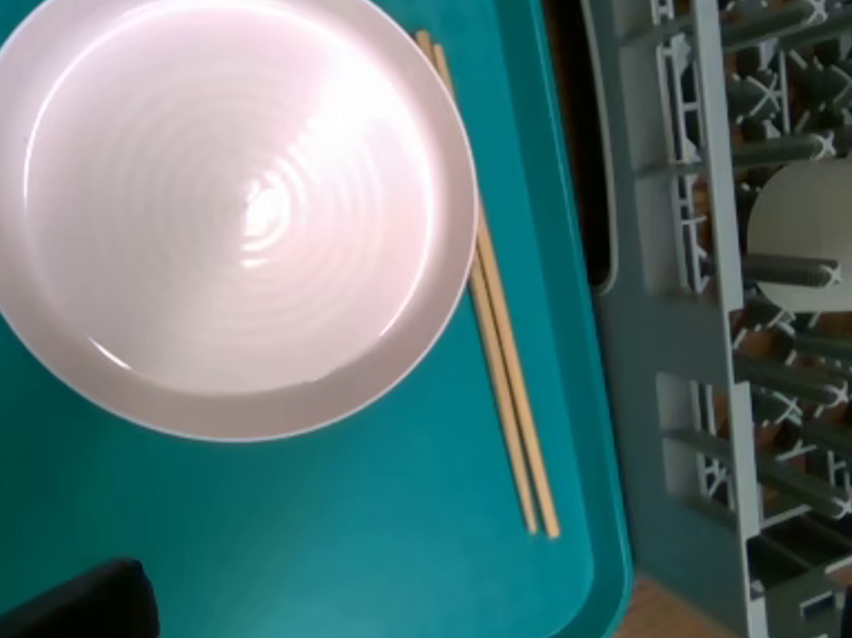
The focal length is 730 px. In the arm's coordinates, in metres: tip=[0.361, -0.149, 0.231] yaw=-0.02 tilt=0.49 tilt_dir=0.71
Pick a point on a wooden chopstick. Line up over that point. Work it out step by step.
Wooden chopstick: pixel (494, 325)
Going straight down, the gripper lands at: (298, 349)
Offset right in the image ≈ 0.089 m
Offset up in the image ≈ 0.007 m
Image right, in the arm's axes = (cos(yaw), sin(yaw)) = (cos(-0.02), sin(-0.02)) = (1.000, -0.020)
Image up, in the arm's axes = (-sin(yaw), cos(yaw)) = (0.020, 1.000)
Move = offset right · image right + offset up · image up = 0.089 · (1.000, -0.020) + 0.007 · (0.020, 1.000) = (0.089, 0.005) m
New position = tip + move = (0.361, -0.149) + (0.089, 0.005) = (0.450, -0.144) m
Length of the move = √(0.089² + 0.005²) = 0.089 m
Lined up to begin with (within 0.02 m)? 0.089 ≥ 0.02, so no
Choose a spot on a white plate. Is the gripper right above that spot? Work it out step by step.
White plate: pixel (219, 174)
Going straight down, the gripper lands at: (298, 349)
Offset right in the image ≈ -0.029 m
Offset up in the image ≈ 0.071 m
Image right, in the arm's axes = (cos(yaw), sin(yaw)) = (cos(-0.02), sin(-0.02)) = (1.000, -0.020)
Image up, in the arm's axes = (-sin(yaw), cos(yaw)) = (0.020, 1.000)
Move = offset right · image right + offset up · image up = -0.029 · (1.000, -0.020) + 0.071 · (0.020, 1.000) = (-0.028, 0.072) m
New position = tip + move = (0.361, -0.149) + (-0.028, 0.072) = (0.333, -0.077) m
Length of the move = √((-0.028)² + 0.072²) = 0.077 m
Lined up (within 0.02 m)? 0.077 ≥ 0.02, so no
